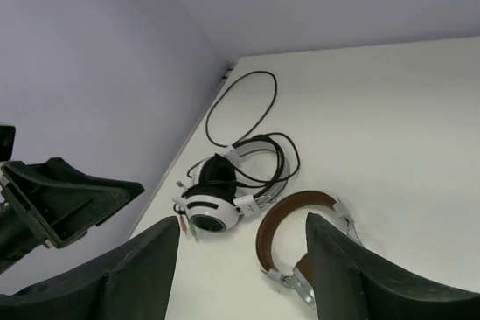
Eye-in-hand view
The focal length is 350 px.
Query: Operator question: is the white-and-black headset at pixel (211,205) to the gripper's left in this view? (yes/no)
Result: yes
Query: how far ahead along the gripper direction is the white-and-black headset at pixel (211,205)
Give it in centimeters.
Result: around 25.7 cm
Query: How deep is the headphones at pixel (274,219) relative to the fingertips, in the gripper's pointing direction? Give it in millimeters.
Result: around 237 mm
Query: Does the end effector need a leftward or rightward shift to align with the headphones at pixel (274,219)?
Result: right
